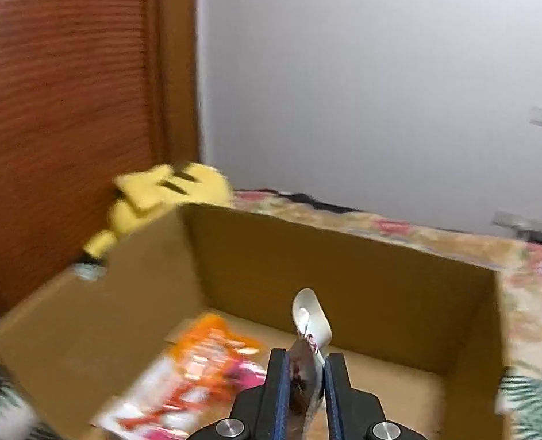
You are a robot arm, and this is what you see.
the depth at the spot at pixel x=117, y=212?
Close to 925 mm.

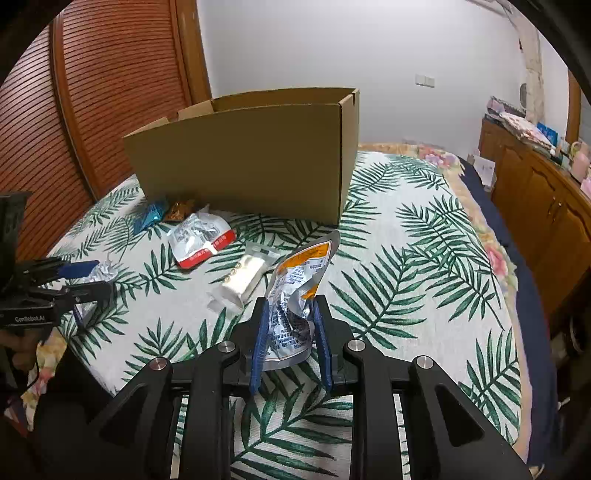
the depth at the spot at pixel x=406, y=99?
Close to 1417 mm.

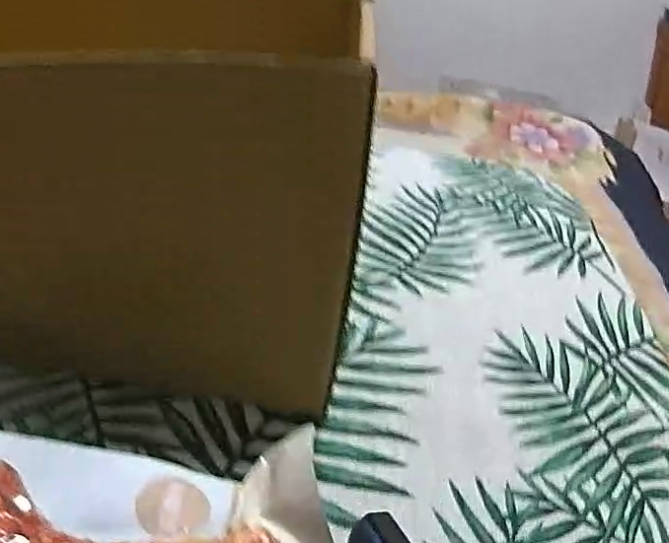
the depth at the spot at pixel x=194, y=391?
Close to 207 mm.

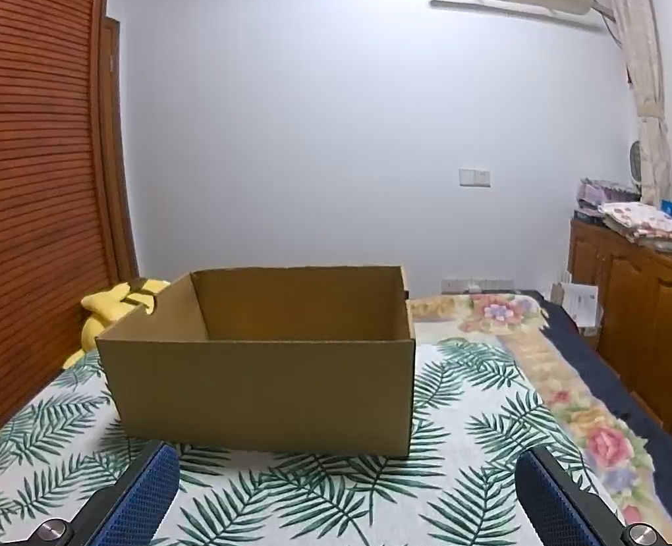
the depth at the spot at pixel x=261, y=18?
Close to 1882 mm.

